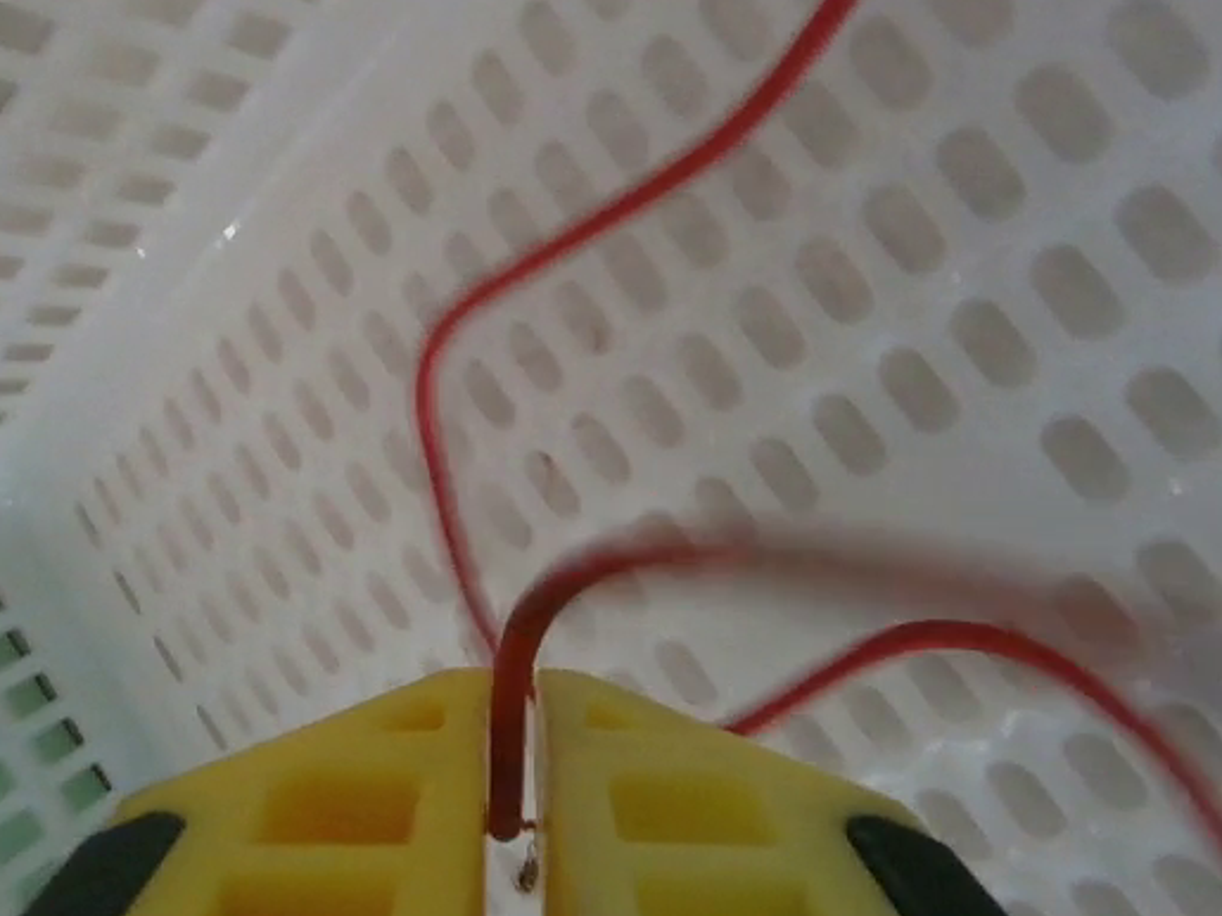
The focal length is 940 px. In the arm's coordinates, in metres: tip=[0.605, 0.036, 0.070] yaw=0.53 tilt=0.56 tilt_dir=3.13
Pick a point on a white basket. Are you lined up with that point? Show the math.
White basket: pixel (150, 110)
Where the gripper would land: (642, 588)
Gap right in the picture ≈ -0.067 m
Gap up in the picture ≈ 0.064 m
Picture right, in the arm's axes = (cos(yaw), sin(yaw)) = (cos(0.53), sin(0.53)) = (0.863, 0.506)
Picture up, in the arm's axes = (-sin(yaw), cos(yaw)) = (-0.506, 0.863)
Move = gap right × picture right + gap up × picture up = -0.067 × (0.863, 0.506) + 0.064 × (-0.506, 0.863) = (-0.090, 0.021) m
Target = tip + move = (0.605, 0.036) + (-0.090, 0.021) = (0.515, 0.057) m
Length of the move = √((-0.090)² + 0.021²) = 0.092 m
Lined up (within 0.02 m)? 0.092 ≥ 0.02, so no
